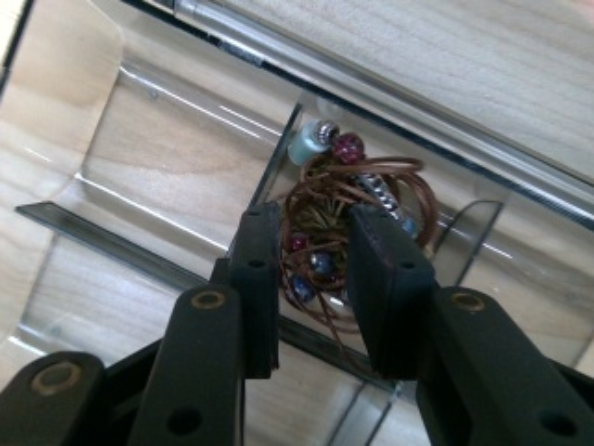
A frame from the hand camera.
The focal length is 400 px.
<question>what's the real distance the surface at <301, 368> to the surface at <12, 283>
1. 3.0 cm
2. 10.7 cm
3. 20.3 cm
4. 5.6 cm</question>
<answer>2.</answer>
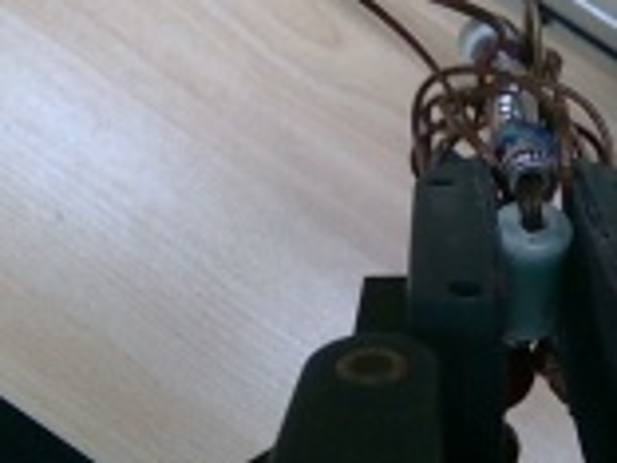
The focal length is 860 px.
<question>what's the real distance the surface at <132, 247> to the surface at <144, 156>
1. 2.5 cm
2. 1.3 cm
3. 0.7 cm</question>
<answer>1.</answer>
